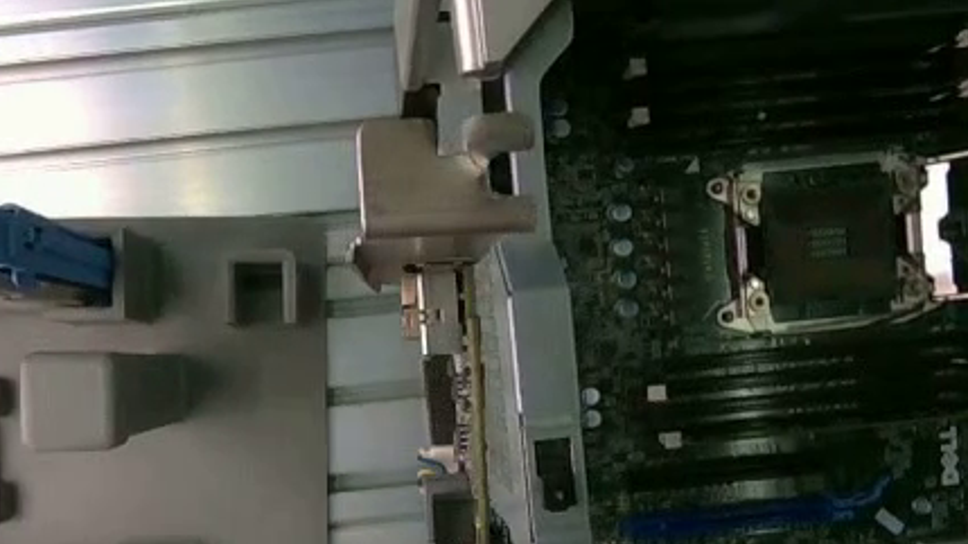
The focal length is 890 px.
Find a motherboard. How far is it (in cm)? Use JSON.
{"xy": [847, 321], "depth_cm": 38.7}
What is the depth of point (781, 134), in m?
0.383
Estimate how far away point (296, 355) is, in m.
0.400
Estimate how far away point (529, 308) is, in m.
0.236
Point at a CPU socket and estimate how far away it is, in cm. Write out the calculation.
Location: (822, 244)
Edges: (728, 252), (919, 235)
Apparent span = sqrt((919 - 728)**2 + (252 - 235)**2) = 192 px
True span ~ 8.4 cm
Depth = focal length * true span / apparent span = 890 * 8.4 / 192 = 38.9 cm
